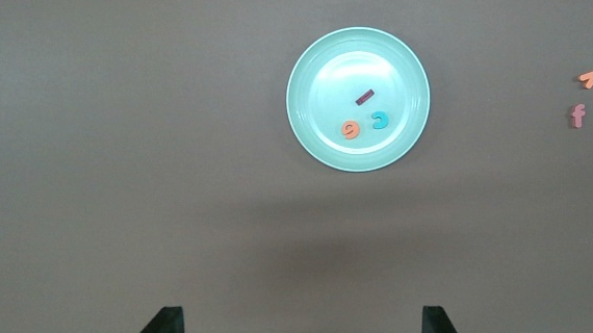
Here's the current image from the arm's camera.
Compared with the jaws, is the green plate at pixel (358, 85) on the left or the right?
right

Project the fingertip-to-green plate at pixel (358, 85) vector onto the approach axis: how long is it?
41.9 centimeters

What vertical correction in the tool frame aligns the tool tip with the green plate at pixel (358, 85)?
up by 13.5 centimeters

